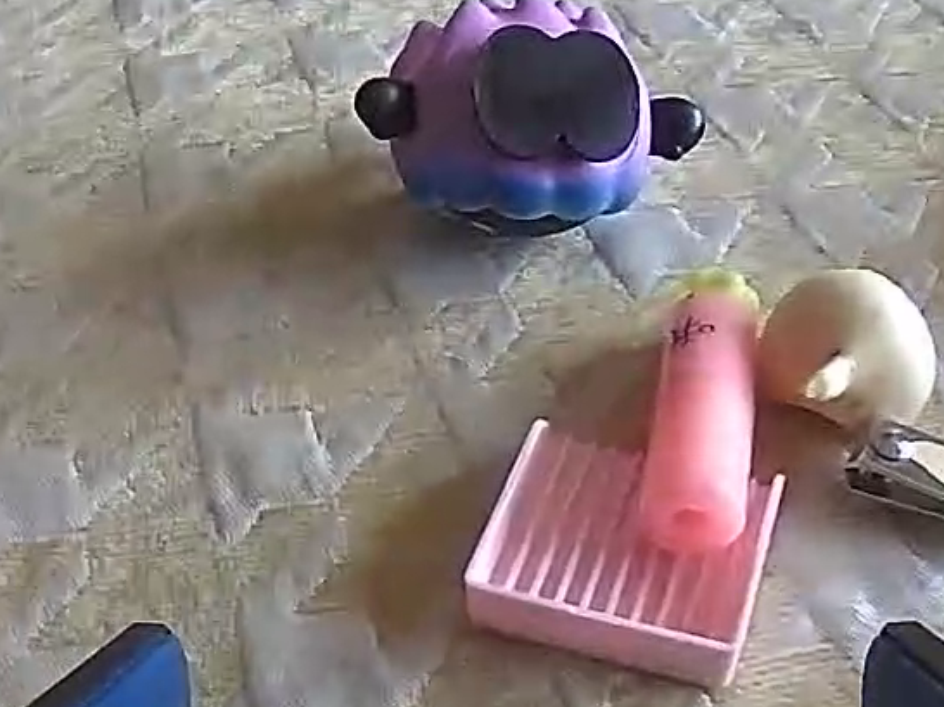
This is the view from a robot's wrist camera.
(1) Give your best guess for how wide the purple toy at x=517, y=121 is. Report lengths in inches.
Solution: 2.0 in
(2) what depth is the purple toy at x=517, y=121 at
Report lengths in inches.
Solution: 9.1 in
